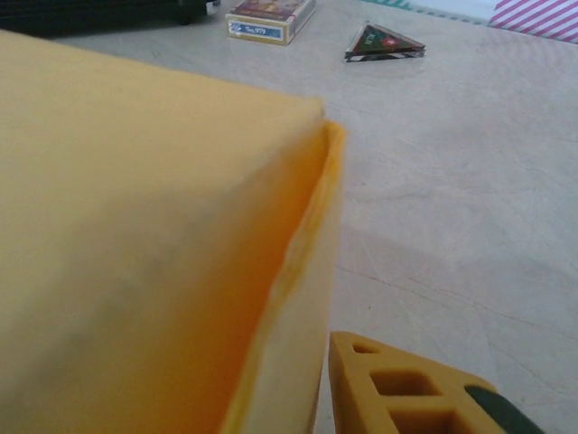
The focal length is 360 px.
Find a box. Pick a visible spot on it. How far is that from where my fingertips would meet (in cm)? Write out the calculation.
Where the fingertips would meet: at (290, 352), depth: about 9.3 cm
Box: at (274, 22), depth: about 30.5 cm
Ahead = object depth - fingertip depth = 30.5 - 9.3 = 21.2 cm
Right of the fingertips: about -1.1 cm
Down from the fingertips: about -20.5 cm
Straight-line distance = sqrt(ahead^2 + right^2 + down^2) = sqrt(21.2^2 + (-1.1)^2 + (-20.5)^2) = 29.5 cm
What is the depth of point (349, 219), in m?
0.186
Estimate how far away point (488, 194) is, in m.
0.197
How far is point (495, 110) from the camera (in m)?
0.249
